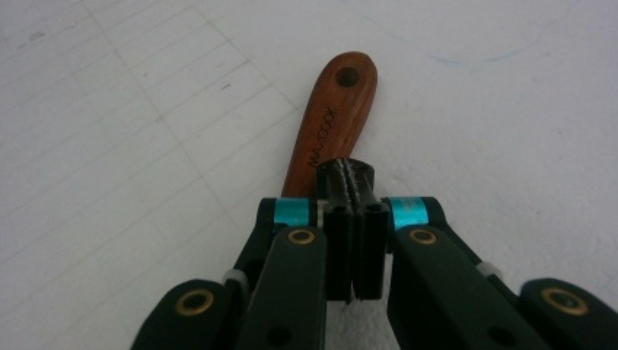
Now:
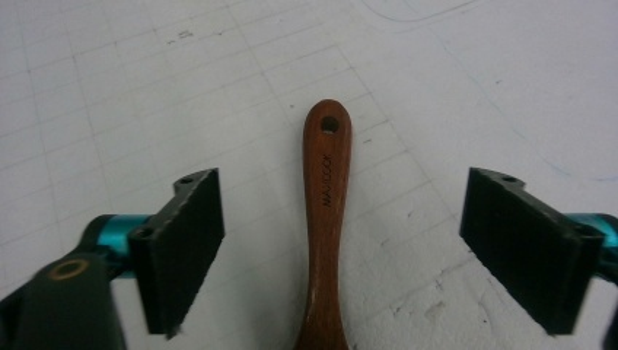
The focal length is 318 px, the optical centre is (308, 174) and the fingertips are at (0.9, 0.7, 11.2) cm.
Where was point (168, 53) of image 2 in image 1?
[17, 57]
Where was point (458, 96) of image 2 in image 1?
[325, 19]
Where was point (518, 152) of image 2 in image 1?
[396, 54]
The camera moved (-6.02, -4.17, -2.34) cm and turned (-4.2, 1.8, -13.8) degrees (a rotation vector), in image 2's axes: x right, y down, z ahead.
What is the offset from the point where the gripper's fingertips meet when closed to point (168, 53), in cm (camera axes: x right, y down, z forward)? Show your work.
Same point in image 1: (17, 57)
Lens distortion: small
Without the rotation = (17, 57) rotated by (4.2, -1.8, 13.8) degrees = (28, -47)
Shift in x = 28 - 168 = -140 px
Pixels from centre = 28 - 308 = -280 px
Depth = (focal length · move right - pixels from centre · move ahead) / shift = (318 · (-6.02) - (-280) · (-2.34)) / (-140) = (-1914.36 - 655.2) / (-140) = -2569.56 / (-140) = 18.4 cm
Right of the camera = (x - centre x) · depth / focal length = (168 - 308) · 18.4 / 318 = -8.1 cm
Down from the camera = (y - centre y) · depth / focal length = (53 - 174) · 18.4 / 318 = -7.0 cm
Offset = (right, down, depth) - fingertips = (-8.1, -7.0, 18.4) - (0.9, 0.7, 11.2) = (-9.0, -7.7, 7.2) cm
Is that point where the fingertips would close? no
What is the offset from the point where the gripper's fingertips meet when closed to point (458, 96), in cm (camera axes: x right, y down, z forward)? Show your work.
Same point in image 1: (325, 19)
Lens distortion: small
Without the rotation = (325, 19) rotated by (4.2, -1.8, 13.8) degrees = (356, -2)
Shift in x = 356 - 458 = -102 px
Pixels from centre = 356 - 308 = 48 px
Depth = (focal length · move right - pixels from centre · move ahead) / shift = (318 · (-6.02) - 48 · (-2.34)) / (-102) = (-1914.36 - (-112.32)) / (-102) = -1802.04 / (-102) = 17.7 cm
Right of the camera = (x - centre x) · depth / focal length = (458 - 308) · 17.7 / 318 = 8.3 cm
Down from the camera = (y - centre y) · depth / focal length = (96 - 174) · 17.7 / 318 = -4.3 cm
Offset = (right, down, depth) - fingertips = (8.3, -4.3, 17.7) - (0.9, 0.7, 11.2) = (7.4, -5.0, 6.5) cm
Is that point where the fingertips would close? no
